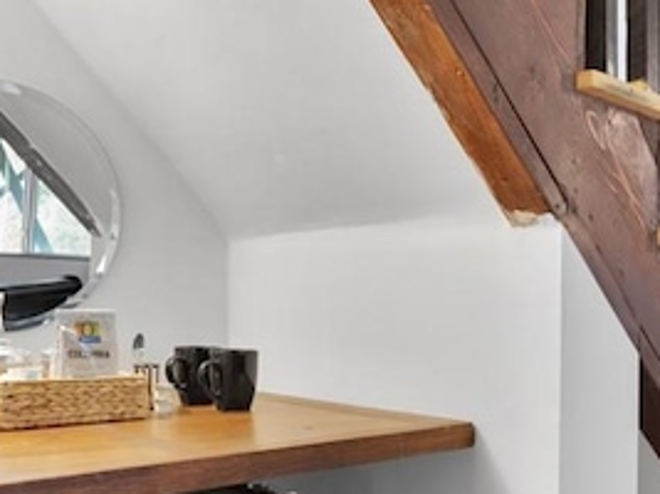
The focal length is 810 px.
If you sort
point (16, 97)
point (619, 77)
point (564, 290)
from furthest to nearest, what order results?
1. point (16, 97)
2. point (619, 77)
3. point (564, 290)

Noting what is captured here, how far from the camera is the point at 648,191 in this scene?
1.33 m

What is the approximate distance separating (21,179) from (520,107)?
0.98 meters

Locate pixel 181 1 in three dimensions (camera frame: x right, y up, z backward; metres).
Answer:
(-0.24, 0.40, -1.36)

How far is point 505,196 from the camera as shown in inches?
46.4

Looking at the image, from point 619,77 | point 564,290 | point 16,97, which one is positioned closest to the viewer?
point 564,290

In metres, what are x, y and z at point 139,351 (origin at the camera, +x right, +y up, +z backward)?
(-0.39, -0.22, -1.65)

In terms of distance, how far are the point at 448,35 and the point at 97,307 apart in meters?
0.96

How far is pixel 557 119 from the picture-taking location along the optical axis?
1.17 metres

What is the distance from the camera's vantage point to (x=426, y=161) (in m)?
1.25

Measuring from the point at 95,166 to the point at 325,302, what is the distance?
546 millimetres

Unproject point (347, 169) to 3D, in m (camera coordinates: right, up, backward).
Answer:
(0.03, 0.13, -1.39)

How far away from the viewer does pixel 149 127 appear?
1722mm

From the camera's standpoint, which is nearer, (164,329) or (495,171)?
(495,171)

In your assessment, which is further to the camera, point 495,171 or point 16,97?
point 16,97

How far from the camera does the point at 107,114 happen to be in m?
1.71

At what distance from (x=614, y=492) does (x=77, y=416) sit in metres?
0.83

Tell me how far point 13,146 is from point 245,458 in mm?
889

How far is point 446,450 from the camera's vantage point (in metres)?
1.22

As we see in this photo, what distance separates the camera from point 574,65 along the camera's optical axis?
3.98 feet

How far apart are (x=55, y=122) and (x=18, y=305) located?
0.37 meters

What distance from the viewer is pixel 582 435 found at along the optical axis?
46.2 inches

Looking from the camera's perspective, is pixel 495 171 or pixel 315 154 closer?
pixel 495 171
